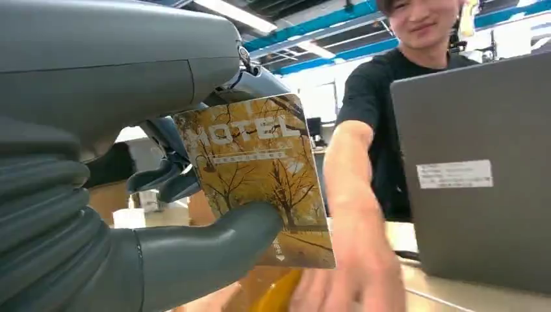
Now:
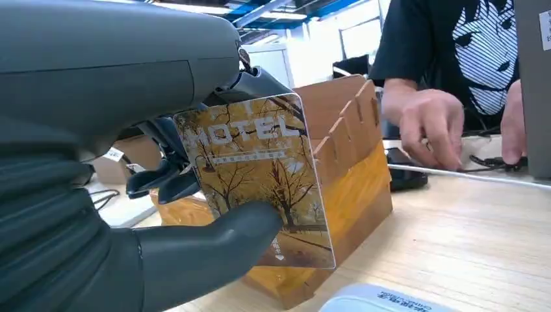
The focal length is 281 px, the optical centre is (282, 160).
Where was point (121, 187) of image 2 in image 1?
hidden
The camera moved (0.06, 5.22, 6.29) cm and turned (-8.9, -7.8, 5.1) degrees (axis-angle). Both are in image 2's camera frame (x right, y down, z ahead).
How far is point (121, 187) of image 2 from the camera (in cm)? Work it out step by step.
Match in image 1: hidden, so can't triangulate
Depth by eye ≈ 68.9 cm
